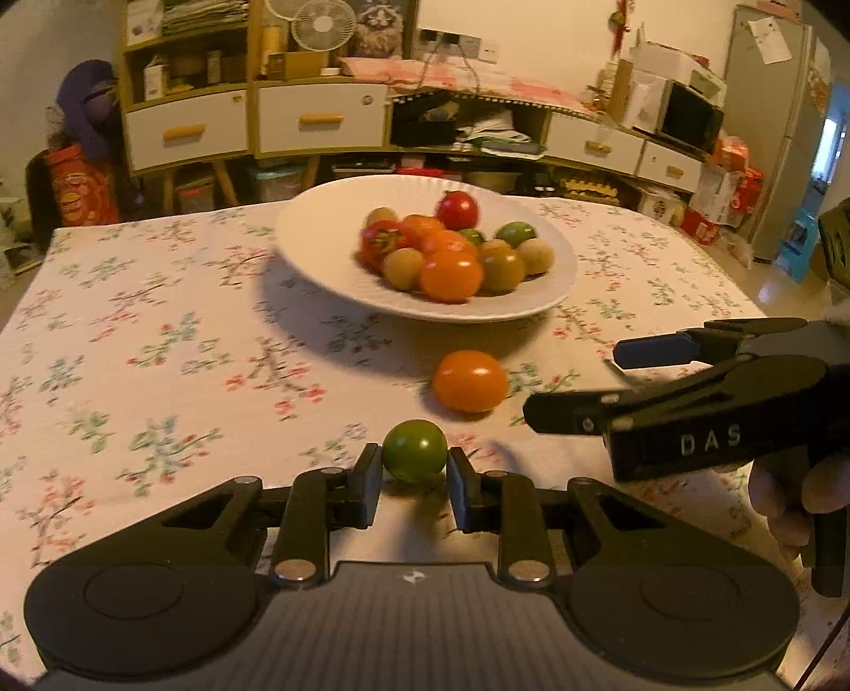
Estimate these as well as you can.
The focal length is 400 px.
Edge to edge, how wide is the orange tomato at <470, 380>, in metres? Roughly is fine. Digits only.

0.04

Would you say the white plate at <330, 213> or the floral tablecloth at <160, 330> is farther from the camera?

white plate

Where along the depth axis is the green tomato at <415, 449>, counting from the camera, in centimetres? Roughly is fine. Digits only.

15

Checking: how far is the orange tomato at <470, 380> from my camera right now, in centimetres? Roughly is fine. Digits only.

19

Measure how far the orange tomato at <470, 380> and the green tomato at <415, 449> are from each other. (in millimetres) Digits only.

57

